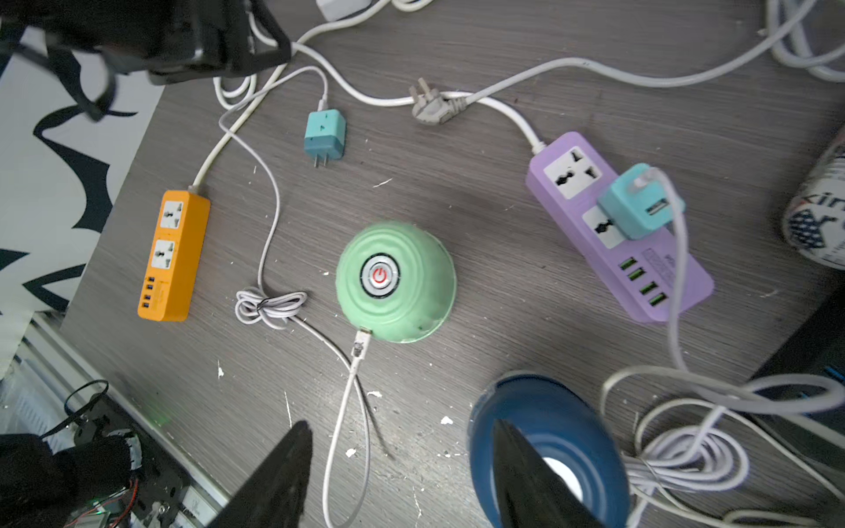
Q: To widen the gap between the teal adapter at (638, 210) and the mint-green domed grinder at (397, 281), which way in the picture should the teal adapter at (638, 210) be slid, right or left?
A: right
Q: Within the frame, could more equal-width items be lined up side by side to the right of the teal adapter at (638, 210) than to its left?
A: no
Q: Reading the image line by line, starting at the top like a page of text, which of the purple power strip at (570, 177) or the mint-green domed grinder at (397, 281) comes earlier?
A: the purple power strip
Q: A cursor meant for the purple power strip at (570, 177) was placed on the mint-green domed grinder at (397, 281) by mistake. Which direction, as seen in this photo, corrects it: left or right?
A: right
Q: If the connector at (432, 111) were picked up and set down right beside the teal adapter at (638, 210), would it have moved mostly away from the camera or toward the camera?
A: toward the camera
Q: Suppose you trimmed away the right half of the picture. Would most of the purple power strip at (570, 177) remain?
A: no
